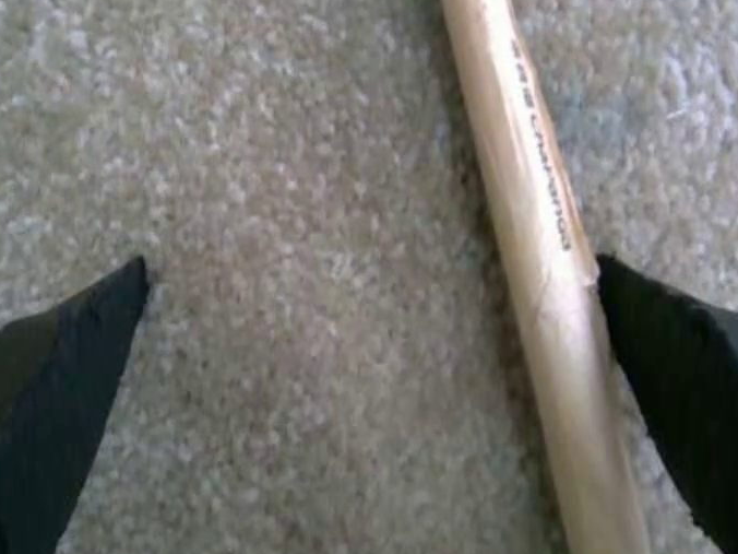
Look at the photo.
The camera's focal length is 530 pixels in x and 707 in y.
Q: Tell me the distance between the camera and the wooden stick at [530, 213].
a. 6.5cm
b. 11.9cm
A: b.
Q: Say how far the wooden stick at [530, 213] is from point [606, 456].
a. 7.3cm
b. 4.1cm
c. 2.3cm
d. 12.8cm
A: b.
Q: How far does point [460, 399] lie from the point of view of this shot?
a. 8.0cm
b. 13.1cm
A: b.
